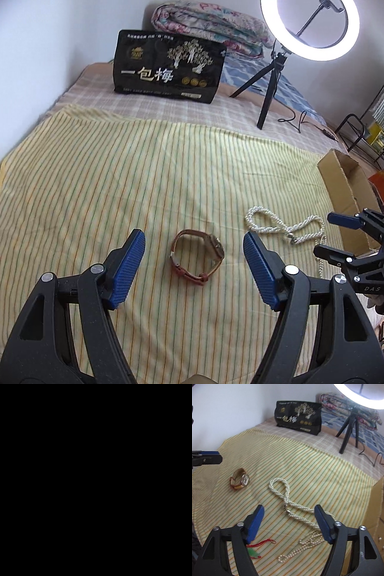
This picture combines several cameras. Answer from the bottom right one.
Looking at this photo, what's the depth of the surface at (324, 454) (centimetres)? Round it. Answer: Approximately 27 cm.
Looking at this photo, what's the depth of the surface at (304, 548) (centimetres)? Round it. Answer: Approximately 13 cm.
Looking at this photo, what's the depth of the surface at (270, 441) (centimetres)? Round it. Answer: Approximately 32 cm.
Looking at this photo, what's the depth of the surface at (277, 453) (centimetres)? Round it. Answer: Approximately 28 cm.
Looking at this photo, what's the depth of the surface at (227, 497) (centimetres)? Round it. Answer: Approximately 20 cm.
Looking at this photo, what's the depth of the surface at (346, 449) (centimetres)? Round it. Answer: Approximately 29 cm.
